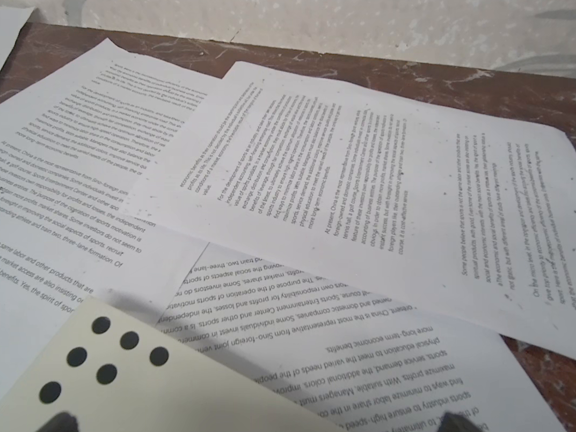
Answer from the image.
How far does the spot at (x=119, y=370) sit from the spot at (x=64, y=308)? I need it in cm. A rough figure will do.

6 centimeters

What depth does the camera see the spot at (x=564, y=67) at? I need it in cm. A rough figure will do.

42 centimeters

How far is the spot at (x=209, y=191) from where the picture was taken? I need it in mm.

242 millimeters

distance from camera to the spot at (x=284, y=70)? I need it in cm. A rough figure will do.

36 centimeters

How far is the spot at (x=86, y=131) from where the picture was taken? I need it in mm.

271 millimeters

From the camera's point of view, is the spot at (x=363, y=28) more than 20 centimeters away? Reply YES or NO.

YES

